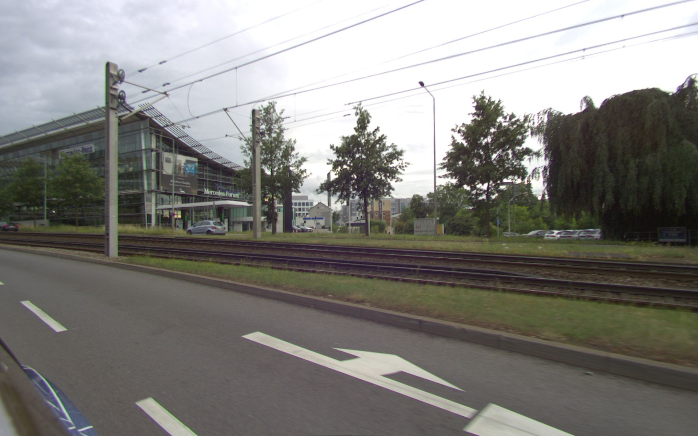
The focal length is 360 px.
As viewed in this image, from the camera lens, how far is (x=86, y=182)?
52.8m

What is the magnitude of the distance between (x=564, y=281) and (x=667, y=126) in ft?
69.5

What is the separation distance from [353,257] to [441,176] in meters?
18.6

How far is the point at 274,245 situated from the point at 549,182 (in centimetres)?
1978

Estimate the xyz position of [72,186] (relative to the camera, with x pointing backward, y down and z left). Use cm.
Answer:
(-5164, -418, 3855)

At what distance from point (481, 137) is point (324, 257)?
17.4m

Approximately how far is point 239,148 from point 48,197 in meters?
35.1

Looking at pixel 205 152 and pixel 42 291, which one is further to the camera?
pixel 205 152

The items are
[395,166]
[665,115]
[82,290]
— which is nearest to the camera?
[82,290]

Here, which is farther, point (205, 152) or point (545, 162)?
point (205, 152)

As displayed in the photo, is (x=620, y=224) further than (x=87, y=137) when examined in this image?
No

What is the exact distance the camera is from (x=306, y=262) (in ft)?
40.9

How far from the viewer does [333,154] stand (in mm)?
31015

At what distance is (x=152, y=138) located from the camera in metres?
68.0

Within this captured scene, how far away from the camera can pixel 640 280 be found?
833 cm

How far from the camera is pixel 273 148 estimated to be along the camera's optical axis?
34.9 meters

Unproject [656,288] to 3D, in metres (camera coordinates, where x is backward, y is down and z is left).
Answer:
(-7.21, 1.39, -6.22)

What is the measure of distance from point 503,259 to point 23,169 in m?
73.4

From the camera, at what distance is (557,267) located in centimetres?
971

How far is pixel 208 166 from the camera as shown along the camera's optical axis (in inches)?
3131

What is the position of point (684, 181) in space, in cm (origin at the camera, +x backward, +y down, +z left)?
(-1973, -186, -1856)

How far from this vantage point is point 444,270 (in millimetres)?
10399

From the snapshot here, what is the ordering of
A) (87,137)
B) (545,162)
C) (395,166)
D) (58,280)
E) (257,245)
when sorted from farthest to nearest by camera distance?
(87,137), (395,166), (545,162), (257,245), (58,280)
